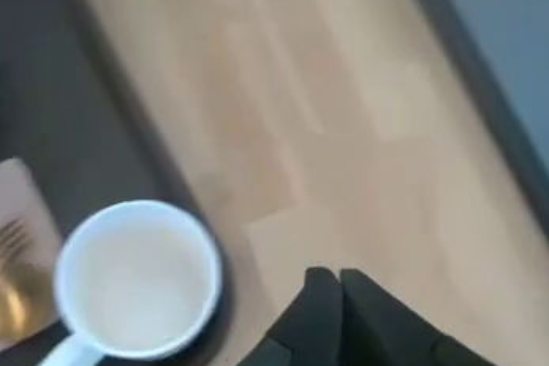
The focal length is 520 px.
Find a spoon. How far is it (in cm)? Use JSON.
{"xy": [16, 295], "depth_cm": 32.3}
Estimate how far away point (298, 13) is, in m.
0.464
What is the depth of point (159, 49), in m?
0.427
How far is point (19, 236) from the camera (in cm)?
34.6
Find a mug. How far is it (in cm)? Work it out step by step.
Location: (140, 260)
Opposite edges: (91, 216), (139, 358)
Span in pixels = sqrt((139 - 91)^2 + (358 - 216)^2) = 150 px
Physical span ≈ 8.2 cm
Distance from the camera = focal length * physical span / span in pixels = 520 * 8.2 / 150 = 28.4 cm
